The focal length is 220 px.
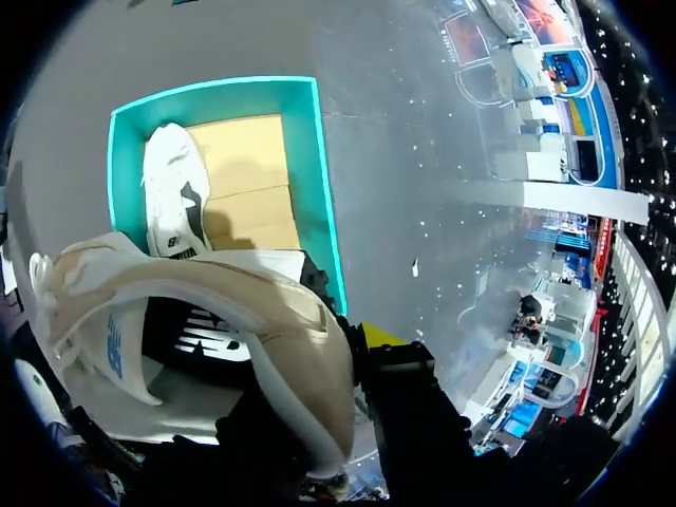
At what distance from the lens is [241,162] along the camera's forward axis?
352mm

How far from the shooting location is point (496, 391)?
3.14m

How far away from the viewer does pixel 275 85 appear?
0.815 ft

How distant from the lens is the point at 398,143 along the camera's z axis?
20.86 inches

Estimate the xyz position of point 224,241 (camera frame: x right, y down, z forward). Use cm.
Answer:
(-21.2, -0.3, 36.2)

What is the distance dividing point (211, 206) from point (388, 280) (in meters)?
0.47

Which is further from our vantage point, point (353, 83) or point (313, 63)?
point (353, 83)

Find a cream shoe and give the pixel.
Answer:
[264,316]

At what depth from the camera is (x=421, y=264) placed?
0.67 meters

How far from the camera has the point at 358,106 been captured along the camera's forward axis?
1.488 feet

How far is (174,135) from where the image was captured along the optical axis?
0.24m

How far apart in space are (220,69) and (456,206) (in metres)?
0.80

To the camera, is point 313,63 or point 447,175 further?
point 447,175

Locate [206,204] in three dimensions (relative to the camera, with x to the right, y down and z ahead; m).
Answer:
(-0.237, -0.068, 0.335)

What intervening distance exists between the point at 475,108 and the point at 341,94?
709 mm

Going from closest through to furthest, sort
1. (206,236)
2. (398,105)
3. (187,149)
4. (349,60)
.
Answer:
(187,149)
(206,236)
(349,60)
(398,105)

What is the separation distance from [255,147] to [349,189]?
0.22 meters

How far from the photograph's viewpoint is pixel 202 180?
0.30 m

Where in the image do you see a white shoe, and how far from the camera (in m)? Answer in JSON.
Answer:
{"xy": [170, 190], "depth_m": 0.233}
